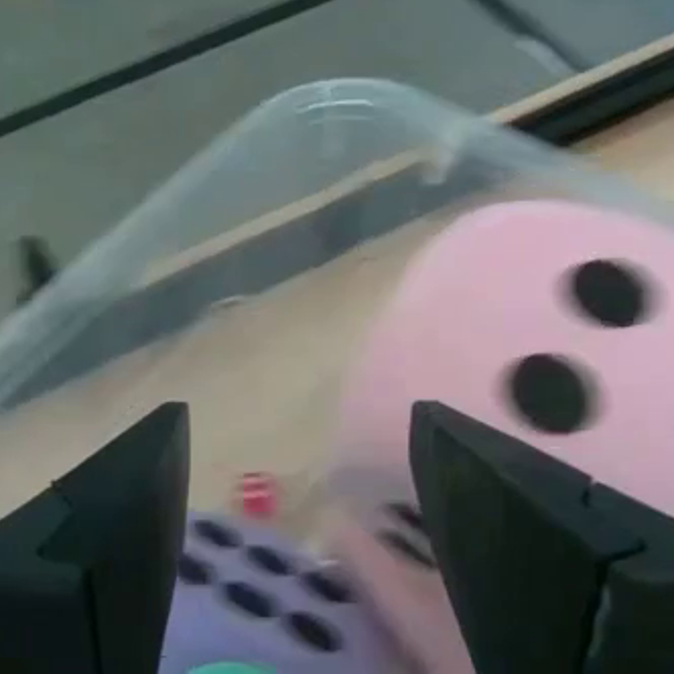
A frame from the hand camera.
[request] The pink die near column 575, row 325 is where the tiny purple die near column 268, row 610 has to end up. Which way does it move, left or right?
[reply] right
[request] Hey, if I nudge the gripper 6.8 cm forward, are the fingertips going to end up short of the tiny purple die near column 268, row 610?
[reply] no
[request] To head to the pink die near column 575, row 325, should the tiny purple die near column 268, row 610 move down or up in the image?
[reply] up
